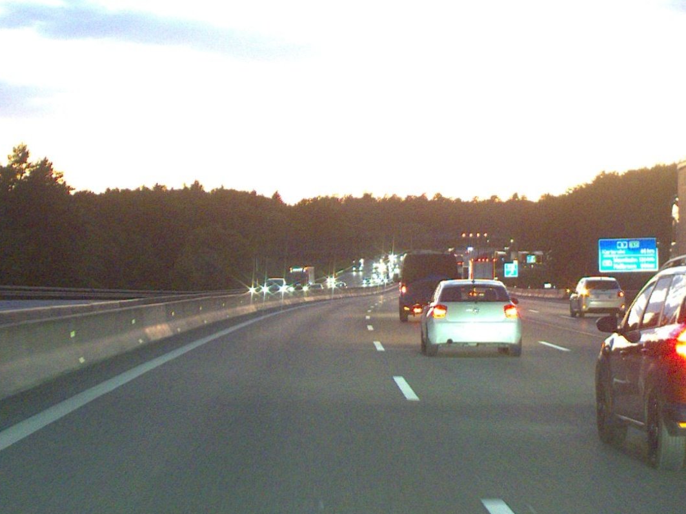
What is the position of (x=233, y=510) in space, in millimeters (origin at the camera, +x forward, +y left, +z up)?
(14225, 706, -1625)

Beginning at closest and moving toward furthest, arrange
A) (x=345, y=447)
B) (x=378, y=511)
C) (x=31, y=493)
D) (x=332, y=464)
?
1. (x=378, y=511)
2. (x=31, y=493)
3. (x=332, y=464)
4. (x=345, y=447)

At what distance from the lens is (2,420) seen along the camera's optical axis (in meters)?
22.6

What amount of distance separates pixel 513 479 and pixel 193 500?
9.29 ft

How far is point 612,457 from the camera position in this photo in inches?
728

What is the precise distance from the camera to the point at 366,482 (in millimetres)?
16249

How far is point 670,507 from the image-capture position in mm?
14561

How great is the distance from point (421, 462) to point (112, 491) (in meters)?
3.56

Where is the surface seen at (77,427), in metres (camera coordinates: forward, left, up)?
(21.58, 2.60, -1.66)

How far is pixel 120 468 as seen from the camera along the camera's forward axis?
17.2 meters

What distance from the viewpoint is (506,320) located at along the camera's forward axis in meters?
39.0

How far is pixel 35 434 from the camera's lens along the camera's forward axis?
20.4m

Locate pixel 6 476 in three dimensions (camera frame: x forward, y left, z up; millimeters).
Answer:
(16439, 2512, -1626)

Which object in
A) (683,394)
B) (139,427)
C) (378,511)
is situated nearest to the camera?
(378,511)

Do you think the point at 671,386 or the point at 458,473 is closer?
the point at 671,386

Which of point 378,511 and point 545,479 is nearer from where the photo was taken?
point 378,511

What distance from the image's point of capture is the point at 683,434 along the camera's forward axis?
1654 cm

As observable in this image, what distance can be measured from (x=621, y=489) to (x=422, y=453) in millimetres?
3298

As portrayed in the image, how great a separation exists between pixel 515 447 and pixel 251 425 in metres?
3.60

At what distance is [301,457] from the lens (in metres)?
18.3

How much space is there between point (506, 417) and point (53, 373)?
780cm

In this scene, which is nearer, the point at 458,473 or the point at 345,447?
the point at 458,473

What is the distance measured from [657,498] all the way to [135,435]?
6.78 m
